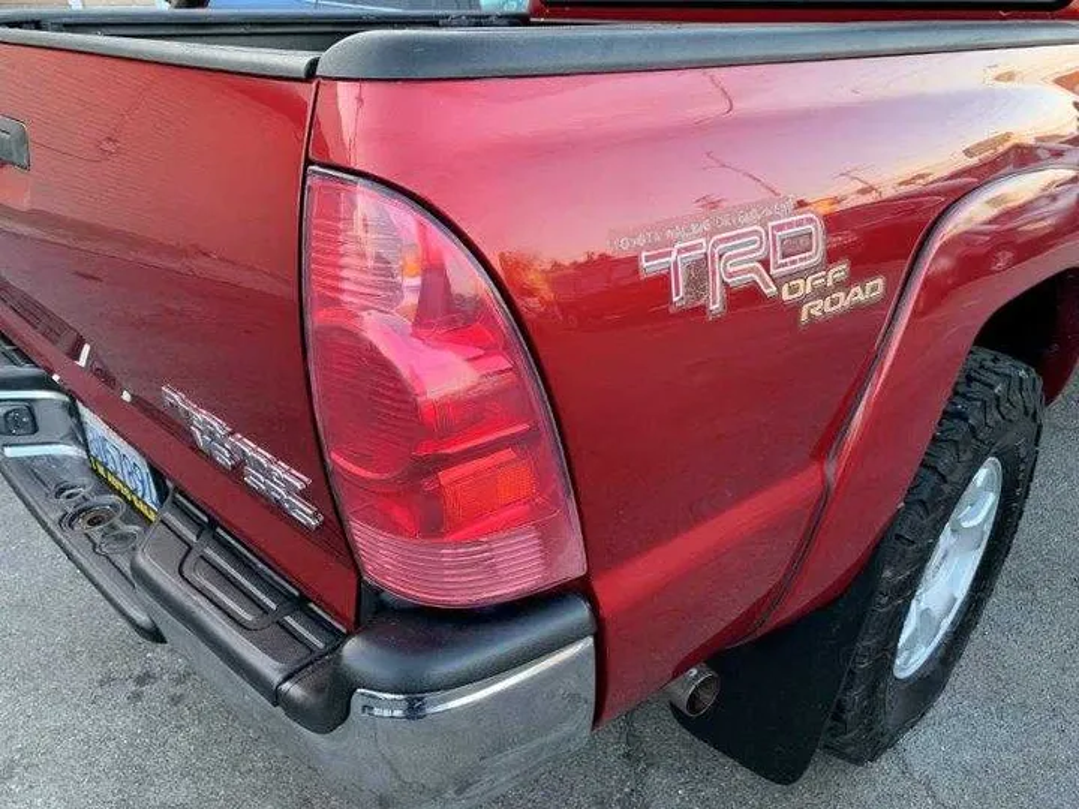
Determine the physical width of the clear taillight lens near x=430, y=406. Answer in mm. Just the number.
218
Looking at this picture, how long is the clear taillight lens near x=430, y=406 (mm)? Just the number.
445
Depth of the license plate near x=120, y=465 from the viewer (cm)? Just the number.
196.3
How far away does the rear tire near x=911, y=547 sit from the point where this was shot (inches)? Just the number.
74.3
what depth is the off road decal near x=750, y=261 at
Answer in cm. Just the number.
152.7
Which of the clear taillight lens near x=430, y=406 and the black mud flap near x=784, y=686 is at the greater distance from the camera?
black mud flap
